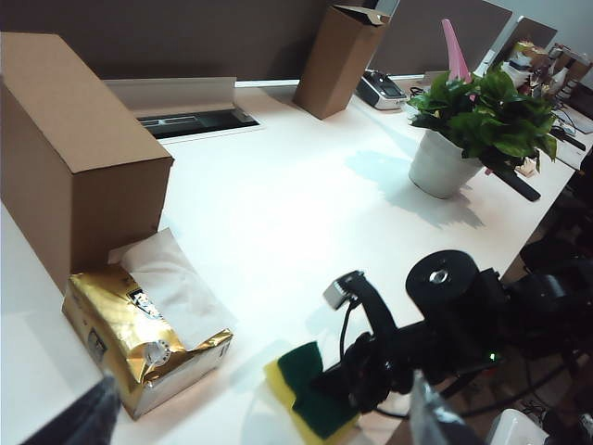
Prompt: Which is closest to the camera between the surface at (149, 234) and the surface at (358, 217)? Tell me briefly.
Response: The surface at (149, 234), it seems.

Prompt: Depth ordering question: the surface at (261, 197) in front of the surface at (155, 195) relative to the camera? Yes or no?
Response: no

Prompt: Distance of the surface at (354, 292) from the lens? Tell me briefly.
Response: Depth: 43.7 centimetres.

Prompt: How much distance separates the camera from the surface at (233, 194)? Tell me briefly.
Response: 68.6 centimetres or so.

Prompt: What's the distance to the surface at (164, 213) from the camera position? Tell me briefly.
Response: Close to 59.0 centimetres.

